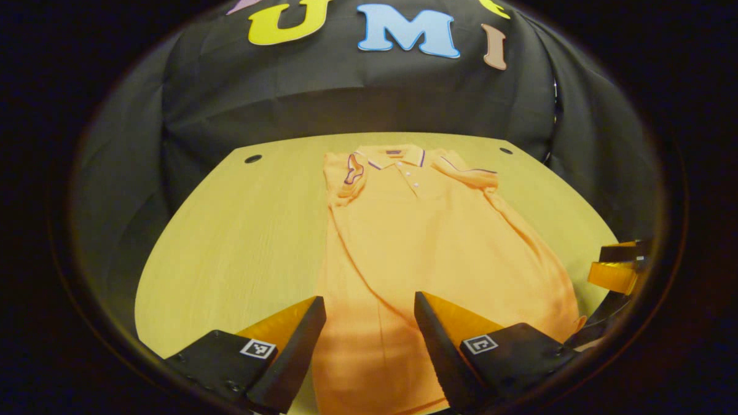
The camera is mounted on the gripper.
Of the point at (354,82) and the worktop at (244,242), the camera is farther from the point at (354,82).
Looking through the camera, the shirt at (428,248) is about 251 millimeters away.
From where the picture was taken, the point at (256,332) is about 74 millimeters away.
